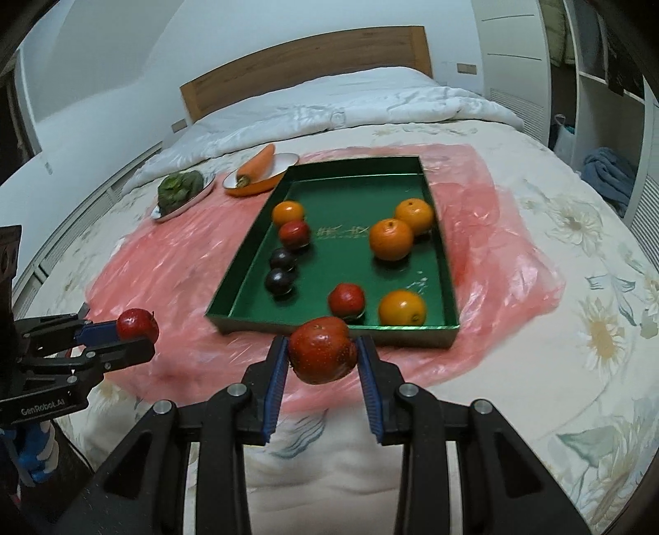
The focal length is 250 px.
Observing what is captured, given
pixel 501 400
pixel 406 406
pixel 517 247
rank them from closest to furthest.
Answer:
1. pixel 406 406
2. pixel 501 400
3. pixel 517 247

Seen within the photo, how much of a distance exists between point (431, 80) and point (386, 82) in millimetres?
312

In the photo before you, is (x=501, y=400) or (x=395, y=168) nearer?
(x=501, y=400)

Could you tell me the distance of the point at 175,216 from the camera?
19.17 inches

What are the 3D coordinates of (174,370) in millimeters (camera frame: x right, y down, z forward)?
(-146, 94, 209)

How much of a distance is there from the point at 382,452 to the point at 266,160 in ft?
1.77

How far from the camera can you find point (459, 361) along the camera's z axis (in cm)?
16.4

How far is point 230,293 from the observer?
261 millimetres

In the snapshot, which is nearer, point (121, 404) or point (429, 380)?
point (429, 380)

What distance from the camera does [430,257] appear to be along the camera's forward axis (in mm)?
245

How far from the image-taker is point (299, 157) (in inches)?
19.75

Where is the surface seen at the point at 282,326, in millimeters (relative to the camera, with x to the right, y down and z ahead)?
(-31, 41, 201)

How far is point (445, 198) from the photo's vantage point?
0.939 feet

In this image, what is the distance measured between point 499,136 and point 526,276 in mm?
577

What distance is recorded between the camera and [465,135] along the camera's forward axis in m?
0.50

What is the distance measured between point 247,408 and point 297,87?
1.62 m

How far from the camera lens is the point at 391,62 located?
46.92 inches
